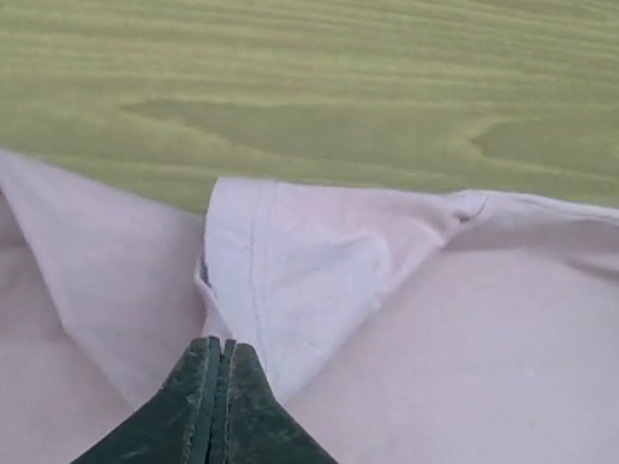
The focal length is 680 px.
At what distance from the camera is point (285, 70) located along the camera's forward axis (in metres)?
0.356

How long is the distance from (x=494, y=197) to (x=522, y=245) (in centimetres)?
4.2

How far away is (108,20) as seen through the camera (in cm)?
32.8

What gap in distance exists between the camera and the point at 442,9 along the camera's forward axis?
412 millimetres

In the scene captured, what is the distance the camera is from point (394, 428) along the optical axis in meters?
0.309

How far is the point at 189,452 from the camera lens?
0.273ft

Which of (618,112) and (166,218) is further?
(618,112)

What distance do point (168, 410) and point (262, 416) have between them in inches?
0.55

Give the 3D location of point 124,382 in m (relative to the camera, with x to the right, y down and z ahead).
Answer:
(-0.072, 0.059, 0.258)

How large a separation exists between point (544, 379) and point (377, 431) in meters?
0.099

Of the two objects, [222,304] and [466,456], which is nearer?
[222,304]

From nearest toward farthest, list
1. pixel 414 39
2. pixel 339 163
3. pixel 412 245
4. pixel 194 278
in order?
1. pixel 194 278
2. pixel 412 245
3. pixel 339 163
4. pixel 414 39

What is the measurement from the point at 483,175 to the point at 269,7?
14.6 centimetres

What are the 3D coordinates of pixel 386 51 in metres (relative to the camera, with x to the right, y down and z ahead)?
(0.041, -0.098, 0.386)

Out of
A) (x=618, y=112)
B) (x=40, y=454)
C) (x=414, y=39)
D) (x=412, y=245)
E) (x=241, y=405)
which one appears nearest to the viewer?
(x=241, y=405)

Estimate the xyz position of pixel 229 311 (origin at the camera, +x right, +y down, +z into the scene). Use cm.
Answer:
(-3.0, 3.0, 25.0)

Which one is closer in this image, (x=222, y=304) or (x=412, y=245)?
(x=222, y=304)

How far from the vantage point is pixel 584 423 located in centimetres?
35.0

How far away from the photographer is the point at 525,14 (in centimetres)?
43.7

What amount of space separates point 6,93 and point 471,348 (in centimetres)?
24.9

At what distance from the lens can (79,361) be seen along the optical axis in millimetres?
268

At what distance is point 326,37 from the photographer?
14.72 inches

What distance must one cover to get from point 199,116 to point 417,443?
0.604ft
